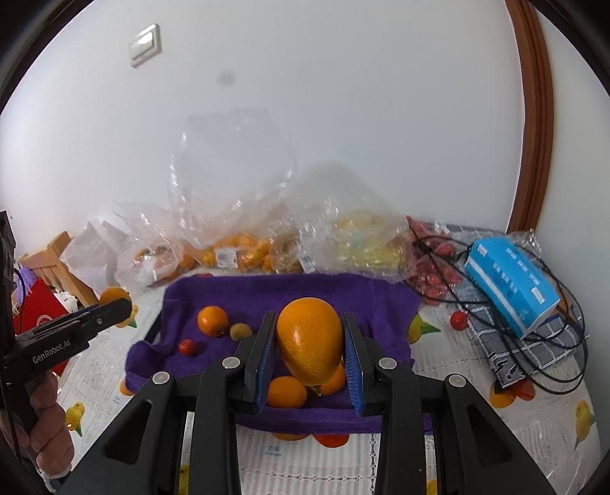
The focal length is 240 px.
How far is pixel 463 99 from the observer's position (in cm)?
29.1

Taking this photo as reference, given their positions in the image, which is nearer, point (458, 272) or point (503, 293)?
point (503, 293)

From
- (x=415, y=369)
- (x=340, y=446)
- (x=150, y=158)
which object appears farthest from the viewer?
(x=150, y=158)

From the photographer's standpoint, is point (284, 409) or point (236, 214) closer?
point (284, 409)

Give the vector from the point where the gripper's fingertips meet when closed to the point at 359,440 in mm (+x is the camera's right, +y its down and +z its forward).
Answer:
(47, 141, 46)

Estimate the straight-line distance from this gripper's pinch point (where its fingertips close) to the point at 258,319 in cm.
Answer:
21.4

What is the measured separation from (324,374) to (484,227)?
548 mm

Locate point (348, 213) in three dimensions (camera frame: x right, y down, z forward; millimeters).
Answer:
(35, -41, 209)

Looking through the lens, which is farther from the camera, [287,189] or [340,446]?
[287,189]

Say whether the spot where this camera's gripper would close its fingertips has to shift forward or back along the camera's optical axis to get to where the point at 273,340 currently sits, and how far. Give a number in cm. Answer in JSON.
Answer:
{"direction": "back", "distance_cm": 3.1}

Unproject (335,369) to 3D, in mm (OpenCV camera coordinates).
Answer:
(12, 51, 101)

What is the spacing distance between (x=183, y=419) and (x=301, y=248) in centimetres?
30.0

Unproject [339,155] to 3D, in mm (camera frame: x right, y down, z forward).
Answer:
(55, -191, 398)

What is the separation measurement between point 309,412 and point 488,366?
221mm

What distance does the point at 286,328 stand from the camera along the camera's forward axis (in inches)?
3.97

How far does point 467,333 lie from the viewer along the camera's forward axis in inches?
10.10

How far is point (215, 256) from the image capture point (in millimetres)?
434

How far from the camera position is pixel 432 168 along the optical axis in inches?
15.25

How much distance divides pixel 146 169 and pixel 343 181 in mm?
457

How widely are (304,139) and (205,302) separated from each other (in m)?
0.332

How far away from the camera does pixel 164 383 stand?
0.198 ft

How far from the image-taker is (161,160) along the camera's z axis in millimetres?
418

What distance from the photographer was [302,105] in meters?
0.348

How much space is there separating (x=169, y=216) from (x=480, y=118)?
621mm

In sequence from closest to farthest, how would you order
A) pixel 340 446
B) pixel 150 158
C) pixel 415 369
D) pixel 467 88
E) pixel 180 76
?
pixel 340 446, pixel 415 369, pixel 467 88, pixel 180 76, pixel 150 158

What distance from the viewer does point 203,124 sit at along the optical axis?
0.850 ft

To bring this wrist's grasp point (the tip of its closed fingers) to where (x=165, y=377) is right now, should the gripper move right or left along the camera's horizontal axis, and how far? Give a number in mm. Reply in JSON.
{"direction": "left", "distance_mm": 52}
